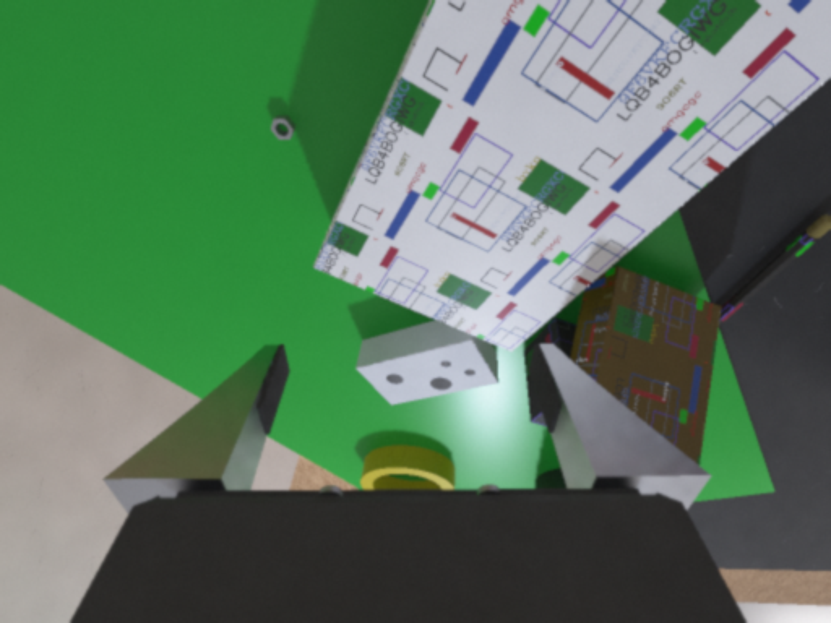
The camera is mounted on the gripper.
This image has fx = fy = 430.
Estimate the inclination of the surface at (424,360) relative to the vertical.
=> 89 degrees
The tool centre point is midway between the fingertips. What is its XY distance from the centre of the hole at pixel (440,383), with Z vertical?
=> 15 centimetres
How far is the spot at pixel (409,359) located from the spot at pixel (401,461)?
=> 18 centimetres
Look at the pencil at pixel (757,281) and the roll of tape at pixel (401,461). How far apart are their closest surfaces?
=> 25 centimetres
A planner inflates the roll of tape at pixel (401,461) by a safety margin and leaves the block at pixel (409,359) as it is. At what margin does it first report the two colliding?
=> 12 centimetres
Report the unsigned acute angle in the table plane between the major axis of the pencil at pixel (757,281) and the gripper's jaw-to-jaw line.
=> 78 degrees
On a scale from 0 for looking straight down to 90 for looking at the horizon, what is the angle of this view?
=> 46 degrees
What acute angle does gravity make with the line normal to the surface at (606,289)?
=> 89 degrees
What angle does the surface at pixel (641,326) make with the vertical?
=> 33 degrees
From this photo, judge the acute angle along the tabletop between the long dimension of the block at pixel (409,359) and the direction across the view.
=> 27 degrees
